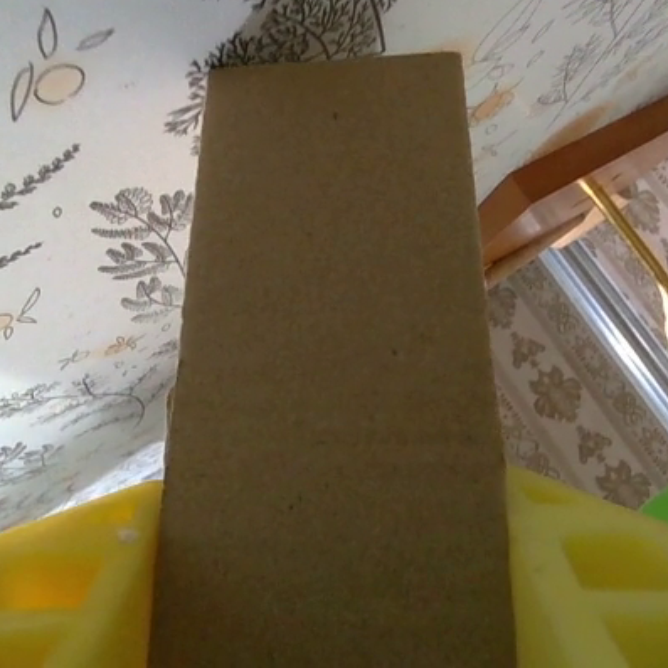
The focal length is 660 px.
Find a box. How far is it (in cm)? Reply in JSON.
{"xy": [332, 298], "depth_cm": 8.3}
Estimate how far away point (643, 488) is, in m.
0.767
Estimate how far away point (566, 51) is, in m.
0.196
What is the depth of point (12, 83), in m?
0.084
